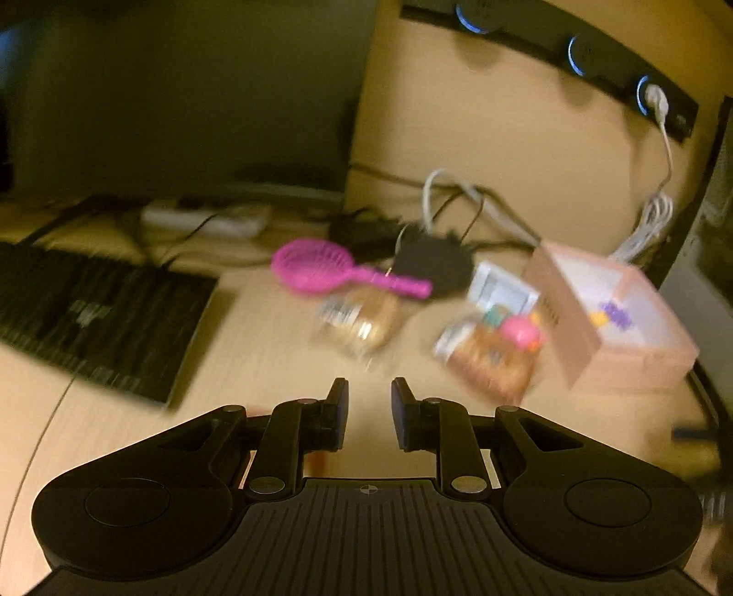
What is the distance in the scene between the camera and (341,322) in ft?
0.980

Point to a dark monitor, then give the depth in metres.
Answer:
(183, 92), 0.243 metres

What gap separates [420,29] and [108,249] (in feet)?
1.619

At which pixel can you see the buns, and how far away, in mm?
(362, 321), 298 mm

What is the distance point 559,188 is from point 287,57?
1.345ft

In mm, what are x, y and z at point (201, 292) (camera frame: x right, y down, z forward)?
(-153, -12, 283)

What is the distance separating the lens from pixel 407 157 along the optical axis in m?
0.423

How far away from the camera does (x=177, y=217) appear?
401 millimetres

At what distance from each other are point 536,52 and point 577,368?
0.392m

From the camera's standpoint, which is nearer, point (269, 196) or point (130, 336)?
point (130, 336)

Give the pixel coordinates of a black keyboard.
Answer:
(92, 321)

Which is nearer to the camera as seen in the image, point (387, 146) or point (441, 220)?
point (387, 146)

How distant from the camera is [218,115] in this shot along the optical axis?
0.856 feet

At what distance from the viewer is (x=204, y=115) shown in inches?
10.20

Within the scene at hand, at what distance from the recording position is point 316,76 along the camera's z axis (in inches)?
9.76

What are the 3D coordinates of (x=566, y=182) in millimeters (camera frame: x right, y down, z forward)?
(293, -184, 427)

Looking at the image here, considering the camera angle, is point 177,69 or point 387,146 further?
point 387,146

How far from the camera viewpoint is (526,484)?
0.187 ft

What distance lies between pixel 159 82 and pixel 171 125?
0.050 m

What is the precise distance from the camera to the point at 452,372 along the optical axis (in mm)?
309
